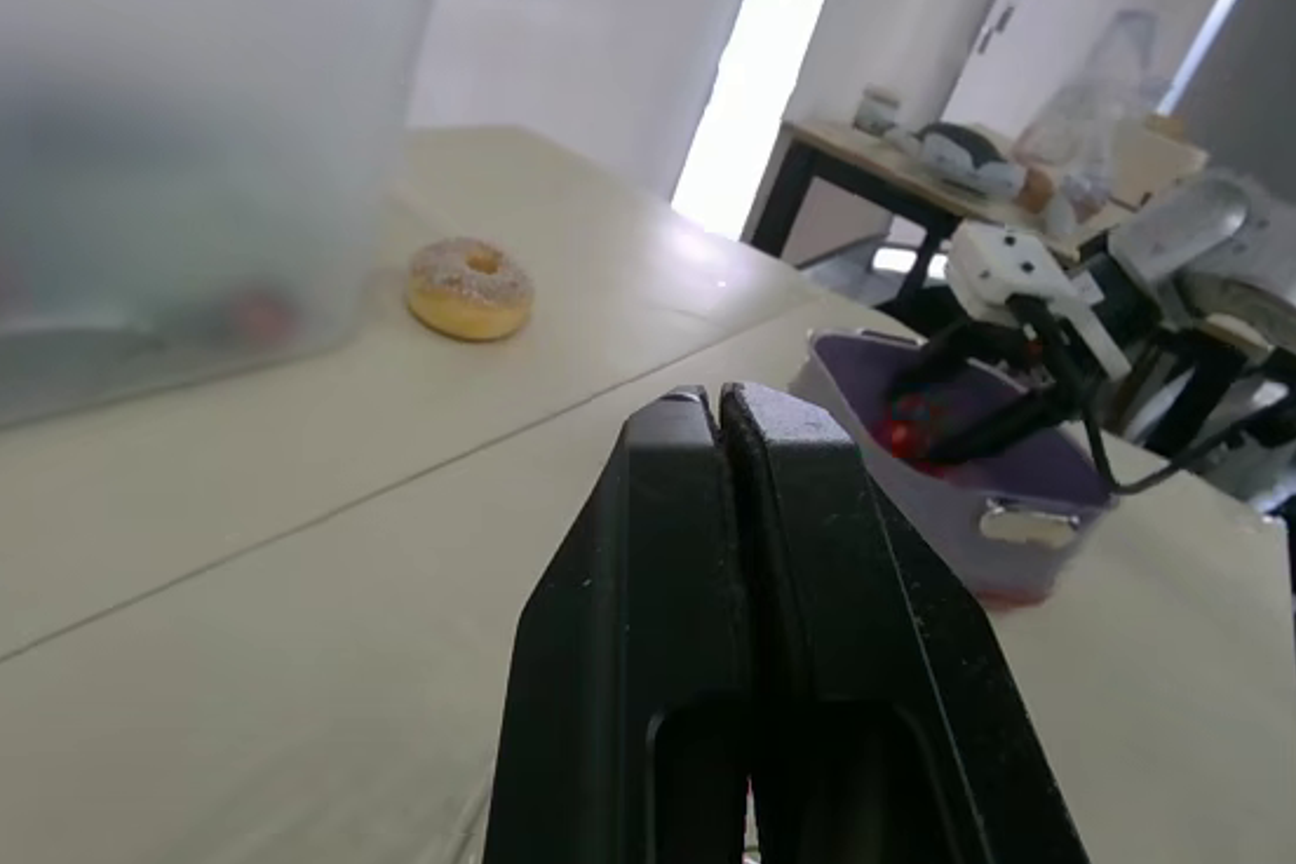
What's the minimum gripper opening that fits around the doughnut seen at (x=470, y=292) (mm)? -> 73 millimeters
Estimate how far from the lens the doughnut seen at (x=470, y=292) is. I need it in mm. -> 525 millimeters
